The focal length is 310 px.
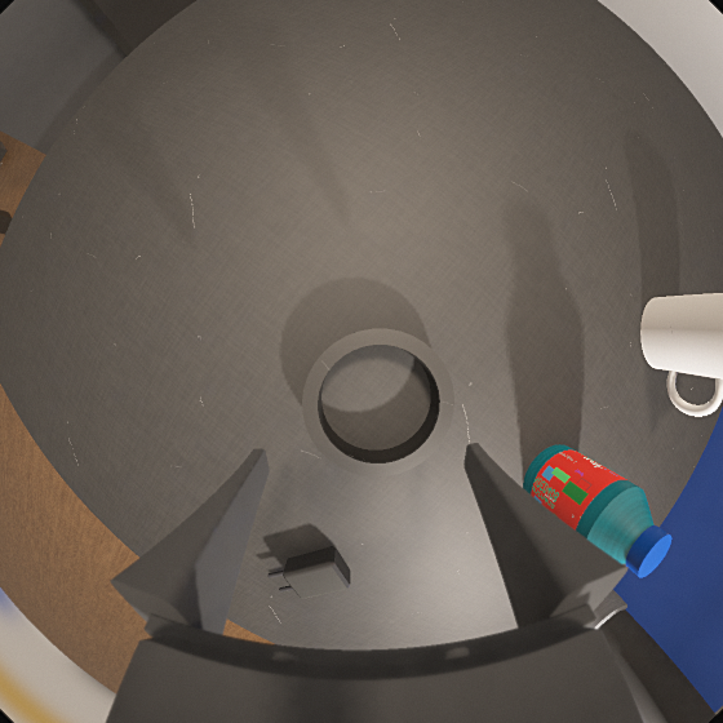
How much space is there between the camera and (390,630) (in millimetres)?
237

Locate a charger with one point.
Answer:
(315, 573)

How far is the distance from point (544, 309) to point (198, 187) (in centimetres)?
28.5

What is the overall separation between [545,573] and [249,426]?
202 mm

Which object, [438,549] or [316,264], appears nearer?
[316,264]

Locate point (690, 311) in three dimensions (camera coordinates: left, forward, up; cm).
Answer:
(-27.4, 15.3, 4.1)

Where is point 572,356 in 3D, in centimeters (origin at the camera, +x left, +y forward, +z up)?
(-17.2, 21.4, 0.4)

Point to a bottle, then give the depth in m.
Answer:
(598,506), 0.136 m

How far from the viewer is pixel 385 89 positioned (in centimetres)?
19.0

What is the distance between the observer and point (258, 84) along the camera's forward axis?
0.609ft

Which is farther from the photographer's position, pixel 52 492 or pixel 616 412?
pixel 52 492

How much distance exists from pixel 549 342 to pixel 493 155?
15.7cm

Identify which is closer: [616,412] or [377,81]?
[377,81]

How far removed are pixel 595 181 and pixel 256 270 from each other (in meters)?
0.31

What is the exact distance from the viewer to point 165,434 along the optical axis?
0.21 meters

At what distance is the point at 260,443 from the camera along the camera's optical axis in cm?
21.4

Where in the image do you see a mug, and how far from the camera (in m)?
[686, 342], 0.158 m

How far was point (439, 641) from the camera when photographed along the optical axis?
24.1 centimetres

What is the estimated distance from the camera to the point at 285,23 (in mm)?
176

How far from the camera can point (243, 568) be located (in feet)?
0.74
